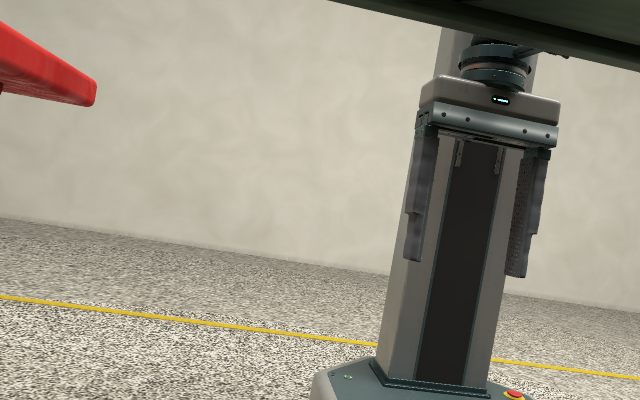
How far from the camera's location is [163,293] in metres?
2.611

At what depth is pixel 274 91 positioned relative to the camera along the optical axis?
4364mm

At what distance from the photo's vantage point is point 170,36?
4.220m

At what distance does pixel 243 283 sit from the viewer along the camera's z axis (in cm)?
318.7

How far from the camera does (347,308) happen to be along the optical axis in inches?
117.85

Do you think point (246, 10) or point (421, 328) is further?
point (246, 10)

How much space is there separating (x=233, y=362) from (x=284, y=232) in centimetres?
262.7

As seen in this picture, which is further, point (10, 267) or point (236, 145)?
point (236, 145)

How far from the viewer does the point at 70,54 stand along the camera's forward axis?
411.5 centimetres

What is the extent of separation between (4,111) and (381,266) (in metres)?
3.363

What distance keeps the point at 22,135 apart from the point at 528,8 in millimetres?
4529

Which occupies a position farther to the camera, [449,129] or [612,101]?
[612,101]

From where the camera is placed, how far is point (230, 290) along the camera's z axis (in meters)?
2.936

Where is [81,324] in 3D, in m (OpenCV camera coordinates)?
(-0.907, 0.474, 1.944)

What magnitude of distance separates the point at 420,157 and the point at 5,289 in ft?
7.568

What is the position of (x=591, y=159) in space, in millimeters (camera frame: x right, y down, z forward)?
(2563, -382, 4824)

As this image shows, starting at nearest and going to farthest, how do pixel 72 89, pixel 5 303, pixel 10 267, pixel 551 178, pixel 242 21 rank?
pixel 72 89 → pixel 5 303 → pixel 10 267 → pixel 242 21 → pixel 551 178

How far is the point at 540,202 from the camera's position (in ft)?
1.642

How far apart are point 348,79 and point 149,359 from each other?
128.56 inches

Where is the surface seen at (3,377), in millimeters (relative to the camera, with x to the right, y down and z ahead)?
(-875, 491, 1413)

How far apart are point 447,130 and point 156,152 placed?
13.270 feet

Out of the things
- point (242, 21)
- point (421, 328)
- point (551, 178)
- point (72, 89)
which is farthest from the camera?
point (551, 178)

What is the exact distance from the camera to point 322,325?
2525mm
